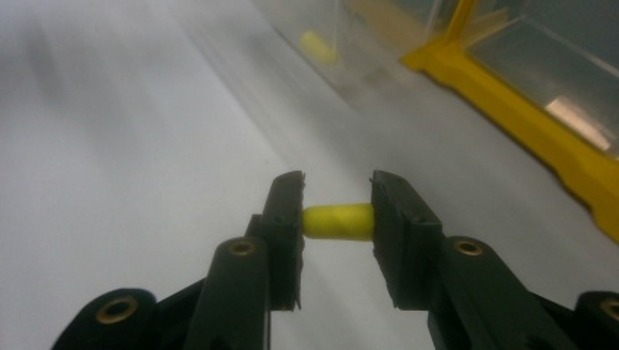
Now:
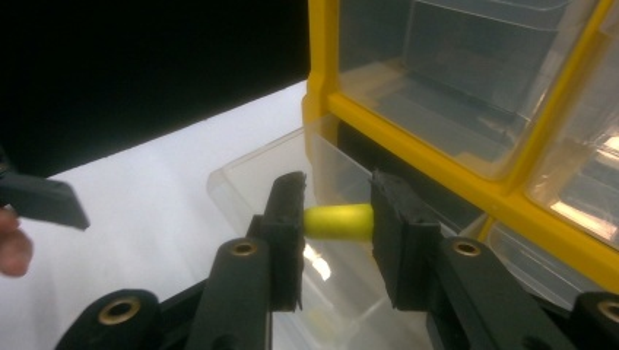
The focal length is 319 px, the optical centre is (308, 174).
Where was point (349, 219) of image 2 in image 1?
moved
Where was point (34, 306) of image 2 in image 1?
[27, 47]
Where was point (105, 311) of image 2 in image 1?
on the gripper
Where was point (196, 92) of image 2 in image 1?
out of view
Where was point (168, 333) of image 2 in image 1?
on the gripper
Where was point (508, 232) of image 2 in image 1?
out of view
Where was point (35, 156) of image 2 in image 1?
out of view
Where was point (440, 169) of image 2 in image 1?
out of view
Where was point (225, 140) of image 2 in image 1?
out of view
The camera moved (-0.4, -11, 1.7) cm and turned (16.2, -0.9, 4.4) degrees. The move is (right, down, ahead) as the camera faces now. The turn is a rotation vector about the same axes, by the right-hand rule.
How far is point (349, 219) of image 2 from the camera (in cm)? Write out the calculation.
In image 1: it moved, so can't triangulate
Depth ≈ 8.5 cm
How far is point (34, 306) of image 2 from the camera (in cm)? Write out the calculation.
In image 1: (27, 47)
Lens distortion: small
Corrected for the turn = (27, 47) rotated by (-16.2, 0.9, -4.4) degrees = (47, 164)
Shift in y = 164 − 306 = -142 px
Pixels from centre = 164 − 174 = -10 px
Depth = (focal length × move down − pixels from centre × move ahead) ÷ shift = (319 × (-11) − (-10) × 1.7) ÷ (-142) = (-3509 − (-17)) ÷ (-142) = -3492 ÷ (-142) = 24.6 cm
